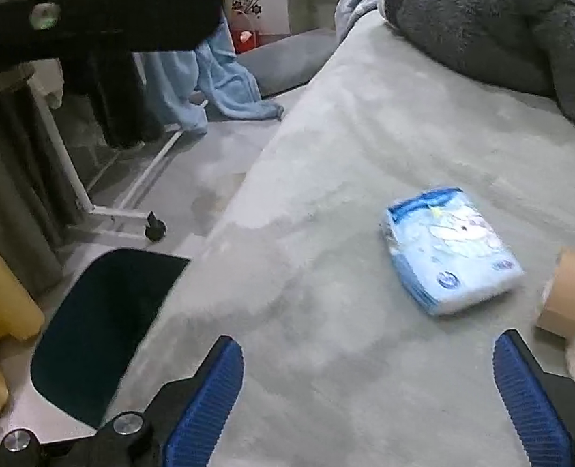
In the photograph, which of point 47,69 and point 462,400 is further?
point 47,69

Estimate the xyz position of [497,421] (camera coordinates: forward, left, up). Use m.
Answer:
(0.149, -0.086, -0.082)

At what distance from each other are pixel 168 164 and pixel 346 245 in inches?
40.24

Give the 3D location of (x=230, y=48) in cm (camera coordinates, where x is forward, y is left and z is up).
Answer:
(134.3, 21.8, 63.0)

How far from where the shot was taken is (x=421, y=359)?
0.588 feet

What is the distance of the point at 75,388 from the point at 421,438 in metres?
0.386

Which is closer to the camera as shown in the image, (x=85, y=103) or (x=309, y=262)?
(x=309, y=262)

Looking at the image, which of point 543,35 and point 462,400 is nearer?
point 462,400

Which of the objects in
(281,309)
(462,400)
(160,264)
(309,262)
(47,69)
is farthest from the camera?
(47,69)

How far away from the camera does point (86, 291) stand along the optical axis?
0.492 metres

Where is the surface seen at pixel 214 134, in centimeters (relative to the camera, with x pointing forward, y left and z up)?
(125.0, 23.0, 29.8)

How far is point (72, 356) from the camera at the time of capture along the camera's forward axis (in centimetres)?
43.3

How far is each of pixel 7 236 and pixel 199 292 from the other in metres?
0.745

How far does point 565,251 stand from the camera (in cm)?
16.0

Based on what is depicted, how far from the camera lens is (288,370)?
18.8 centimetres

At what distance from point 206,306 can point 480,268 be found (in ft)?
0.489

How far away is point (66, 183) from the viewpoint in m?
0.901

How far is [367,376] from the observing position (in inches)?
7.02

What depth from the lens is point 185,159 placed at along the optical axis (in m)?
1.175

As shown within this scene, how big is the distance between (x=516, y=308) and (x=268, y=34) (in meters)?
1.709

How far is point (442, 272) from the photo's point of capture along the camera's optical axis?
0.626ft

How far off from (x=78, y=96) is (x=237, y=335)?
2.788 ft

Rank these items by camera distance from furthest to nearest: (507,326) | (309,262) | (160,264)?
1. (160,264)
2. (309,262)
3. (507,326)
